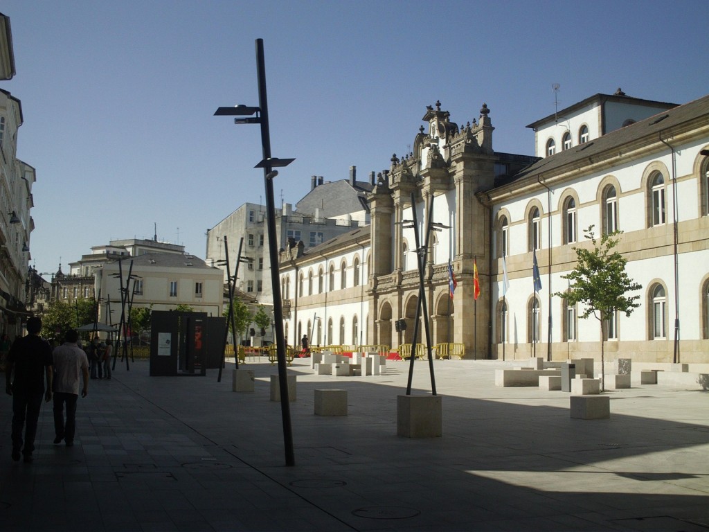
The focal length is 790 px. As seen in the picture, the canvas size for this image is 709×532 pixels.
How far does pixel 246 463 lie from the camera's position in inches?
399

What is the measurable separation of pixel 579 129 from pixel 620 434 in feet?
151

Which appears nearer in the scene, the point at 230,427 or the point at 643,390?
the point at 230,427

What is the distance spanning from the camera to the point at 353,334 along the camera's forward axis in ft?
217

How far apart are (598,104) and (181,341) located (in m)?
33.8

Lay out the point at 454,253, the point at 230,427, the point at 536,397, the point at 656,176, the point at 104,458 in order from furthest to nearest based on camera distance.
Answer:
the point at 454,253 > the point at 656,176 > the point at 536,397 > the point at 230,427 > the point at 104,458

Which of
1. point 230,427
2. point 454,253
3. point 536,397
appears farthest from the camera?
point 454,253

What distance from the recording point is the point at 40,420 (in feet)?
50.1

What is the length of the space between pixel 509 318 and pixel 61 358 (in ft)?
120

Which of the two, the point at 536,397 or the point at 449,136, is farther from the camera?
the point at 449,136

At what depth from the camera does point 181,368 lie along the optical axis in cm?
3584

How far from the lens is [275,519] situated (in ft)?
22.8

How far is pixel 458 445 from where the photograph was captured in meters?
12.0

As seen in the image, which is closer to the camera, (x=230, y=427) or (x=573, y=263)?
(x=230, y=427)

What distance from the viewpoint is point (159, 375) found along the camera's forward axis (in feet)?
114

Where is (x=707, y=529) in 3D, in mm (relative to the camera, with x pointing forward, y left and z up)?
(6578, -2931, -2185)

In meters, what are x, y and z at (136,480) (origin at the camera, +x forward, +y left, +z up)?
(8.78, 2.42, -2.37)

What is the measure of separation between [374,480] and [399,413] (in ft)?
14.3

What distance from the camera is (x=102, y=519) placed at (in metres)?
6.84

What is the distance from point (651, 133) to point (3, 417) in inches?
1125

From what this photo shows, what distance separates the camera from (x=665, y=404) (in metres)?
19.8

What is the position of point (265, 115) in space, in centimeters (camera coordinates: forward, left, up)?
(1048, 118, 199)

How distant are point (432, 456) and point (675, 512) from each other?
413 centimetres
